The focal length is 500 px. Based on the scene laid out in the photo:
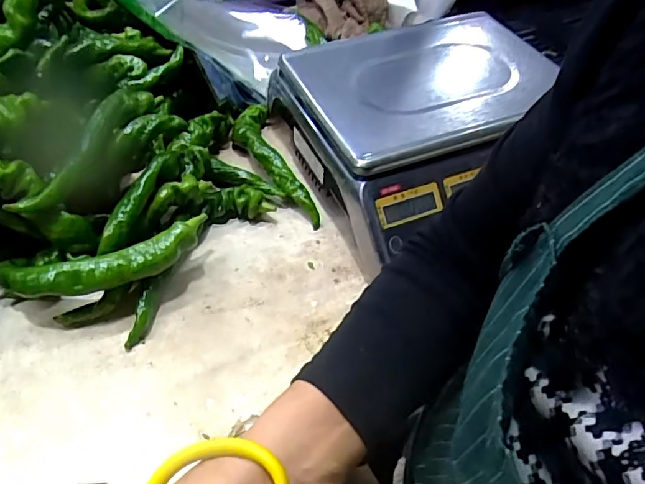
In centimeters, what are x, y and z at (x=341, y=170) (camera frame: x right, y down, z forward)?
(1.9, -7.7, 53.0)

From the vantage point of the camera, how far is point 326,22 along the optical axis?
2.722 ft

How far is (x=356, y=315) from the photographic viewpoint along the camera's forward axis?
0.35m

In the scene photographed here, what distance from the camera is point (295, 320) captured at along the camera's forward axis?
0.52 meters

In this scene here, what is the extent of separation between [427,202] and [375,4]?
1.557 feet

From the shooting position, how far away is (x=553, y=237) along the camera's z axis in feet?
0.76

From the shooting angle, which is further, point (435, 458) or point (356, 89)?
point (356, 89)

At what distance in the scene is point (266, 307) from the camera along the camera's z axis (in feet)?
1.73

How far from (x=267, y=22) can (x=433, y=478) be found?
2.641 ft

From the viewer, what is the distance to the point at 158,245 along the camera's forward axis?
485 millimetres

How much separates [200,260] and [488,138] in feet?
1.13

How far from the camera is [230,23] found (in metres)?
0.79

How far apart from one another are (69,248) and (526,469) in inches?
16.87

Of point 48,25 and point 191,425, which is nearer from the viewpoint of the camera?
point 191,425

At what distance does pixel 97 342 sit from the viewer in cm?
48.0

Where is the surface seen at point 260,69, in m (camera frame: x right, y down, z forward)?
(-0.106, -0.295, 0.826)

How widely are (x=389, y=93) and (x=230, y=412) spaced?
1.293ft

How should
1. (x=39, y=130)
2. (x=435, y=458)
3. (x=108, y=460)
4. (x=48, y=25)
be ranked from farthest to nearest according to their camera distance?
1. (x=48, y=25)
2. (x=39, y=130)
3. (x=108, y=460)
4. (x=435, y=458)

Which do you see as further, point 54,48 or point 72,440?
point 54,48

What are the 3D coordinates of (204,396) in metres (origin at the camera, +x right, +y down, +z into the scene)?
(-0.111, 0.144, 0.459)

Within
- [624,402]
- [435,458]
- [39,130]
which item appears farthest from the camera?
[39,130]

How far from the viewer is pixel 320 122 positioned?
0.56 m

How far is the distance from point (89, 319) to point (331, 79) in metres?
0.38
